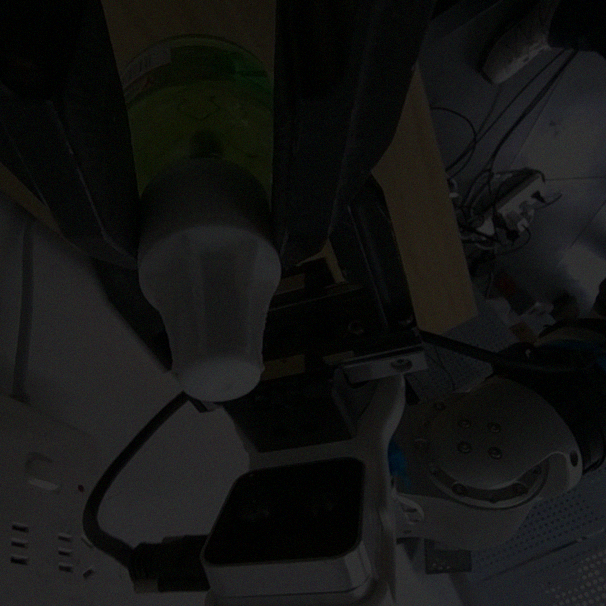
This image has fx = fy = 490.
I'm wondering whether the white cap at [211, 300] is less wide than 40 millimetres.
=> yep
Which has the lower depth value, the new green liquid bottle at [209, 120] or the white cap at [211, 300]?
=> the white cap
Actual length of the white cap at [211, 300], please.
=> 46 millimetres
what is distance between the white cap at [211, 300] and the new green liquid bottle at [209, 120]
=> 42 millimetres
